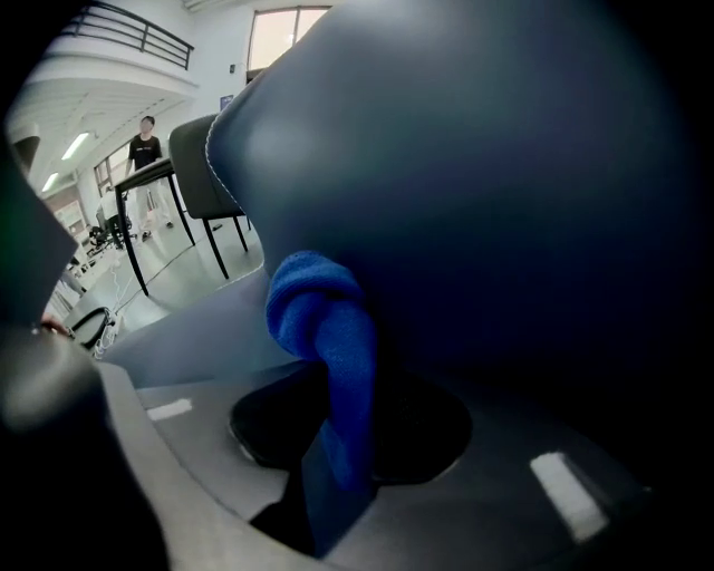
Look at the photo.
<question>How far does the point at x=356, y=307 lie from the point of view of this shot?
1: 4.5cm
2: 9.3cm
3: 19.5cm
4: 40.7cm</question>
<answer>2: 9.3cm</answer>
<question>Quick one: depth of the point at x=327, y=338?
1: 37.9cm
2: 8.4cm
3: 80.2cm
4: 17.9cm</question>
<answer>2: 8.4cm</answer>
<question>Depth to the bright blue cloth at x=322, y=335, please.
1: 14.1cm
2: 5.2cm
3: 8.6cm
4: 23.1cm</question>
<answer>3: 8.6cm</answer>
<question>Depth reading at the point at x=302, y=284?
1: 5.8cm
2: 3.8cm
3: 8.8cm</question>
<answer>3: 8.8cm</answer>
